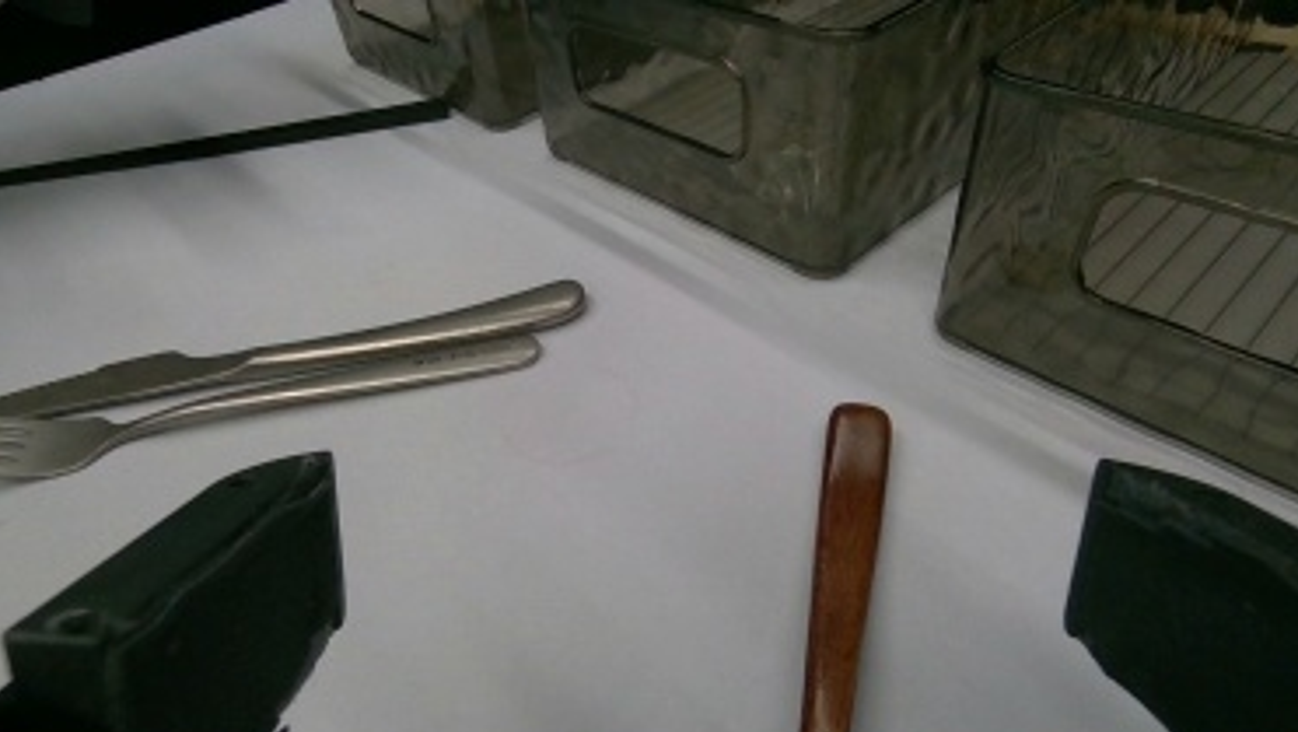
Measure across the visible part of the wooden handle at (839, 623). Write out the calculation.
True size ~ 1.1 cm
Opposite edges: (809, 620), (865, 627)
Size in pixels = sqrt((865 - 809)**2 + (627 - 620)**2) = 56 px
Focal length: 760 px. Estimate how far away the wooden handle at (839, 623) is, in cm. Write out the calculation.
Distance from the camera = focal length * true size / size in pixels = 760 * 1.1 / 56 = 14.9 cm
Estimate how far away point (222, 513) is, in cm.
7.2
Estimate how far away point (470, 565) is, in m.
0.184
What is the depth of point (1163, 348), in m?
0.176
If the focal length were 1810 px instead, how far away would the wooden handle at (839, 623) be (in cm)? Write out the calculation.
Distance from the camera = focal length * true size / size in pixels = 1810 * 1.1 / 56 = 35.6 cm
